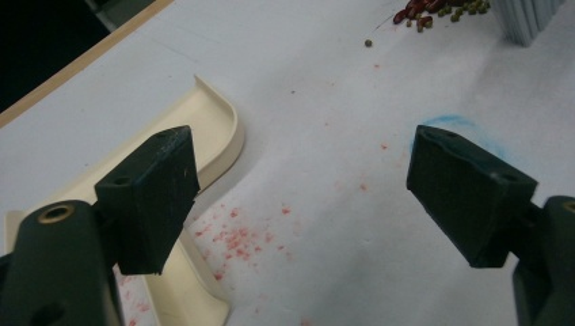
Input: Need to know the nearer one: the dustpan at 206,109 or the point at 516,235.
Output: The point at 516,235
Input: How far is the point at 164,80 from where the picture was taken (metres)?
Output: ~0.284 m
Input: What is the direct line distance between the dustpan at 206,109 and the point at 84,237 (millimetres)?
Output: ~187 mm
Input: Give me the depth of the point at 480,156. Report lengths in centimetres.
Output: ~8.0 cm
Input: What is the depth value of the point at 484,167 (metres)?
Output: ~0.075 m
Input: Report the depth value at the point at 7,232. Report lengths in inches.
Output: ~8.1 in
